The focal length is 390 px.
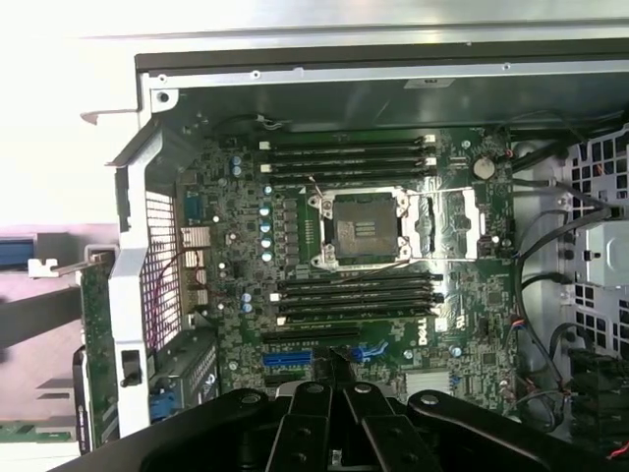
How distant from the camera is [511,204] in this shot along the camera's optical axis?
0.365 meters

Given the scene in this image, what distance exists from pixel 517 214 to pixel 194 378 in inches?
12.74

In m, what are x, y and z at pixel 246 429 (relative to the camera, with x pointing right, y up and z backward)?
(-0.017, -0.046, -0.095)

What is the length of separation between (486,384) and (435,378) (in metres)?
0.053

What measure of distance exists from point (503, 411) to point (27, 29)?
0.586 m

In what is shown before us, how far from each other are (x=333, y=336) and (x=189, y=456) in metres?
0.282

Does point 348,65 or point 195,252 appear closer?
point 348,65

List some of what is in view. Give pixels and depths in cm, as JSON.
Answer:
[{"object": "empty CPU socket", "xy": [359, 227], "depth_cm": 35.8}]

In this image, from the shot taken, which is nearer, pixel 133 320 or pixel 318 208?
pixel 133 320

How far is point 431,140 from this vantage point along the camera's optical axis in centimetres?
34.3

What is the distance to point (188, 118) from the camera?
9.63 inches

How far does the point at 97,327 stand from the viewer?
30.3 cm

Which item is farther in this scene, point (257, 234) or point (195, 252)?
point (257, 234)

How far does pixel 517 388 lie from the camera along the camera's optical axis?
369 millimetres

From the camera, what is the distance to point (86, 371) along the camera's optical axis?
0.293 meters

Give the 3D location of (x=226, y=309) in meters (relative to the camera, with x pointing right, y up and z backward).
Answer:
(-0.081, -0.064, -0.358)

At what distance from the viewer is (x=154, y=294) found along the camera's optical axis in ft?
0.829

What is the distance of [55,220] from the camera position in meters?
0.371
